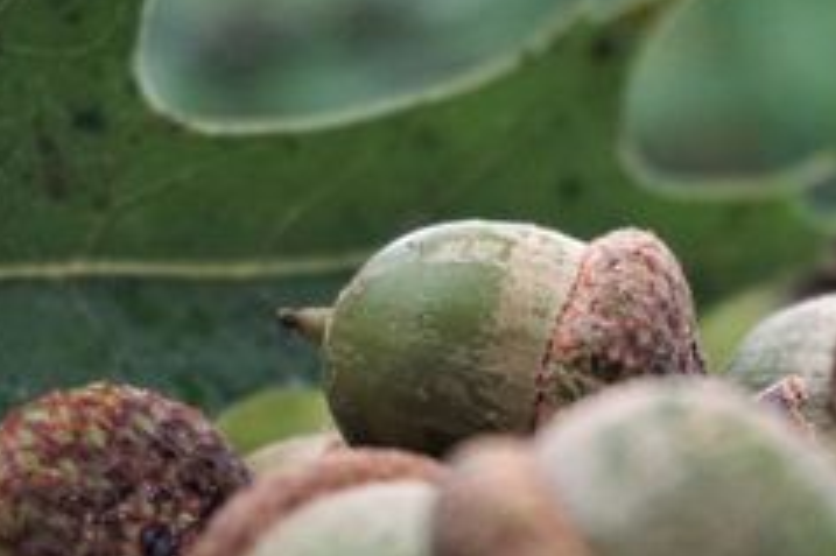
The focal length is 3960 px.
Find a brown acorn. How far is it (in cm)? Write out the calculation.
Pixel: (494, 330)
Edges: (323, 361), (690, 295)
Size in pixels = sqrt((690 - 323)**2 + (361 - 295)**2) = 373 px
Real size ~ 2.0 cm
Distance from the camera = focal length * real size / size in pixels = 3960 * 2.0 / 373 = 21.2 cm
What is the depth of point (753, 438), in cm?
17.0
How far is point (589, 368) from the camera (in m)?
0.21
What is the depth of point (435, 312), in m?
0.21
